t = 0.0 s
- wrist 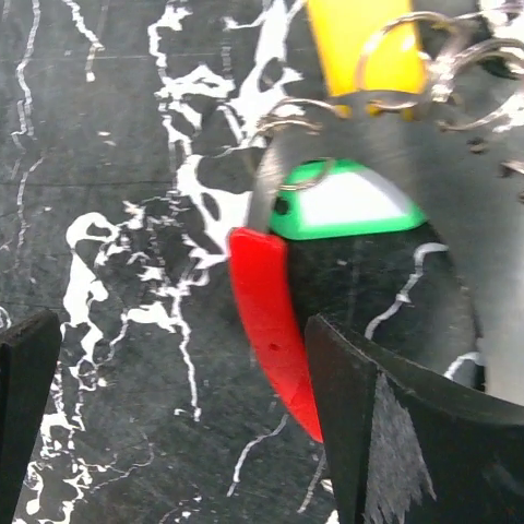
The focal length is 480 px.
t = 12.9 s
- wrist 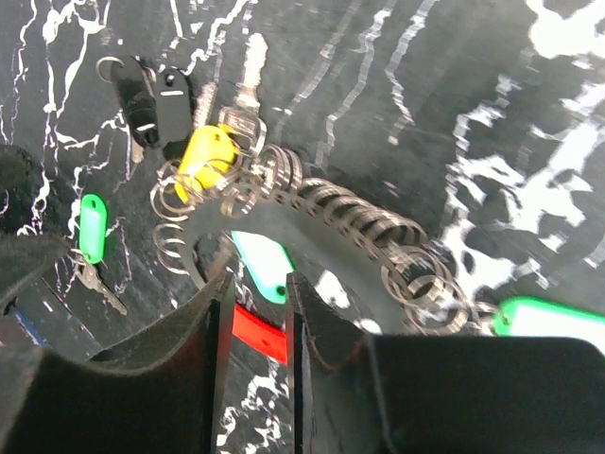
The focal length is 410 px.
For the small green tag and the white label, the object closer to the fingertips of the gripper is the white label.
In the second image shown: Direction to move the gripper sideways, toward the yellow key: left.
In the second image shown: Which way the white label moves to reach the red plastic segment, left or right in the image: left.
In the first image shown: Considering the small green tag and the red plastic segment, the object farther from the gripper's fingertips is the small green tag.
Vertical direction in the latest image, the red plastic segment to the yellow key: up.
